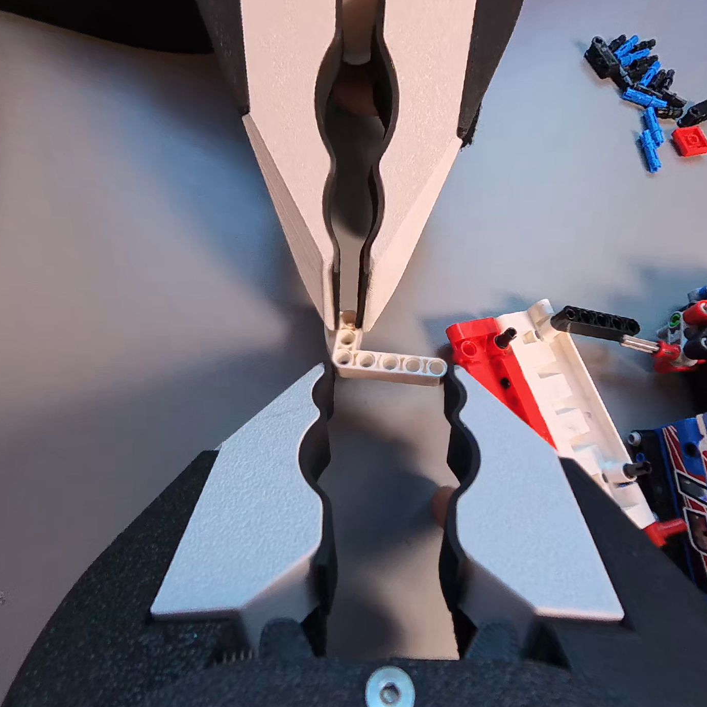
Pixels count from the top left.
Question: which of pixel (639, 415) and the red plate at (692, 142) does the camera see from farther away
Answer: The red plate at (692, 142)

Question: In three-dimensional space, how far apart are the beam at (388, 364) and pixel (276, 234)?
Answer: Approx. 0.084 m

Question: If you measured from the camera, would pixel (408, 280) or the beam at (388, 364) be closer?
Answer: The beam at (388, 364)

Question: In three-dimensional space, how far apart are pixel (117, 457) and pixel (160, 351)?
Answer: Approx. 0.041 m

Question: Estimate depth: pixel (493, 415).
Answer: Approx. 0.101 m

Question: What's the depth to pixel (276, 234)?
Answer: Approx. 0.191 m

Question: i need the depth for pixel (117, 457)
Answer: Approx. 0.150 m

